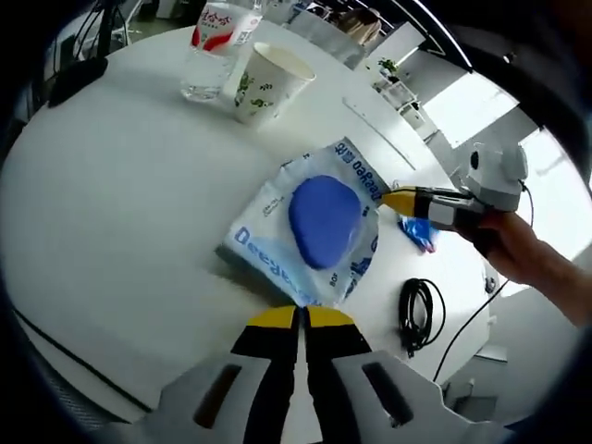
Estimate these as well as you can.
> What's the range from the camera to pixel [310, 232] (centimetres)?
17 cm
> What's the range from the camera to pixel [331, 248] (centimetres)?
17 cm
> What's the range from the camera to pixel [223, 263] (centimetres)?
12 cm
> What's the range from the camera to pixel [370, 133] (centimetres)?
39 cm
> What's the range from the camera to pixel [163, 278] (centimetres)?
10 cm
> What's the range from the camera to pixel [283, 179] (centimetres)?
18 cm
